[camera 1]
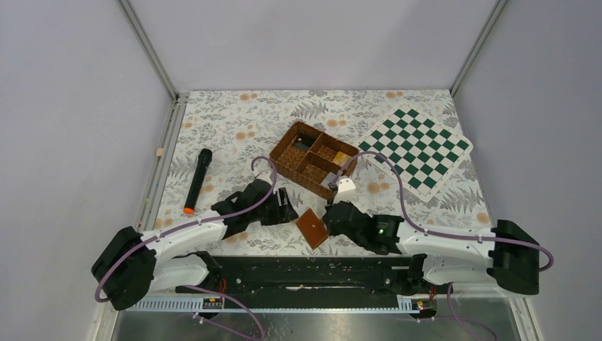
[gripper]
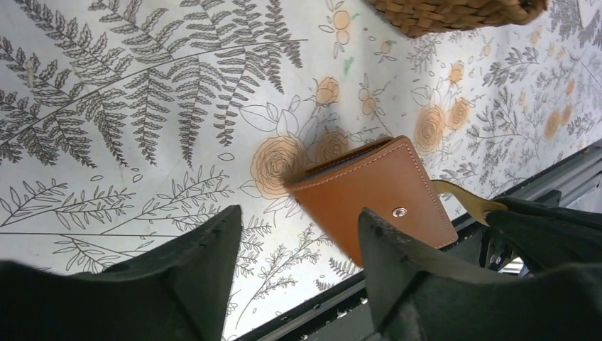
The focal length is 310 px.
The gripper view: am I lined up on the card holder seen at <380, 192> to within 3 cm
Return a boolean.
false
